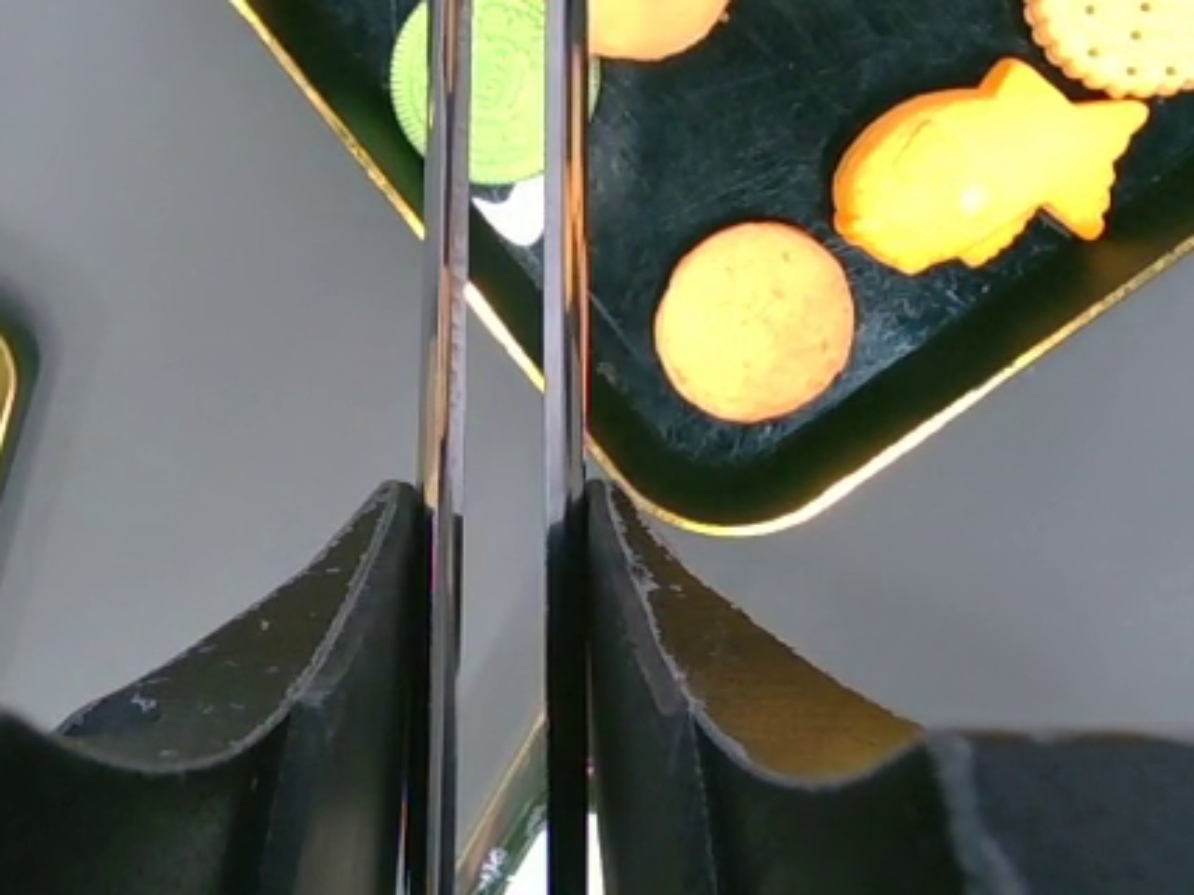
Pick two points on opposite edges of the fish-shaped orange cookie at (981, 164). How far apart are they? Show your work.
Actual size ≈ 6.3 cm
Edges: (834, 200), (1138, 128)
Size in pixels = √((1138 − 834)² + (200 − 128)²) = 312 px
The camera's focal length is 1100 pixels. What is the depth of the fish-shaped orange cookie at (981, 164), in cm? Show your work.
Depth = focal length × actual size ÷ size in pixels = 1100 × 6.3 ÷ 312 = 22.2 cm
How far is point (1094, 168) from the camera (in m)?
0.221
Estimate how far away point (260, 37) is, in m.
0.247
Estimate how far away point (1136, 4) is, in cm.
21.4
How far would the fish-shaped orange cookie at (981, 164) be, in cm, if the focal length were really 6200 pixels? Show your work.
Depth = focal length × actual size ÷ size in pixels = 6200 × 6.3 ÷ 312 = 125.2 cm
